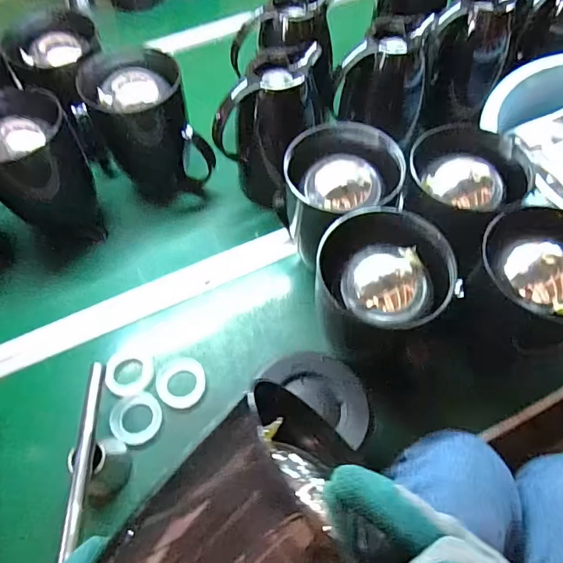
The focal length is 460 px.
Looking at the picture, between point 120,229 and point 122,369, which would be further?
point 120,229

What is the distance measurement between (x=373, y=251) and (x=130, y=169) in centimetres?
41.3

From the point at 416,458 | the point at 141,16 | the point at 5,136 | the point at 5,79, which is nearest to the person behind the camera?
the point at 416,458

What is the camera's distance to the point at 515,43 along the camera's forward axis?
28.77 inches

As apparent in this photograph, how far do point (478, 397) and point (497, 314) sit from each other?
10.1 centimetres

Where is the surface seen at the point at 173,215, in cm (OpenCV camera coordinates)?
(-17.3, -10.5, 74.0)

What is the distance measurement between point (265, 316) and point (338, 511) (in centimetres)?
40.9

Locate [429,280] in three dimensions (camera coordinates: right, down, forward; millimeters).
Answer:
(148, -1, 465)

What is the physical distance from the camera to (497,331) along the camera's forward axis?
1.774 ft

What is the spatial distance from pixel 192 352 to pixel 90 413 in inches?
5.63

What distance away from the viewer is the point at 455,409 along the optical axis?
555 millimetres

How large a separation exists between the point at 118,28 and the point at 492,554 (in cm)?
118.0

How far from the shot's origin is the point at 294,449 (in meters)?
0.256

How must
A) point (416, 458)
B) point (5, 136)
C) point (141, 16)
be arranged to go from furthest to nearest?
point (141, 16) → point (5, 136) → point (416, 458)

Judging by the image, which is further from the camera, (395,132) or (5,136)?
(395,132)

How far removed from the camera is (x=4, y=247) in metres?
0.681

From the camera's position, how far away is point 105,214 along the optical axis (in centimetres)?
70.7

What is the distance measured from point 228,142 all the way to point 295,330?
0.284m

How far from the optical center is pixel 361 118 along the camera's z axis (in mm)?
686

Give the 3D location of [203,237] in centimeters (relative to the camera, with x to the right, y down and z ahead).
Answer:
(-12.7, -7.1, 75.0)

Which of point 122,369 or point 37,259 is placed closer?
point 122,369

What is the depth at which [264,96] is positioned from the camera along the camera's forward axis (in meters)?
0.589

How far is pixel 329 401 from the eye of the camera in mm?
445
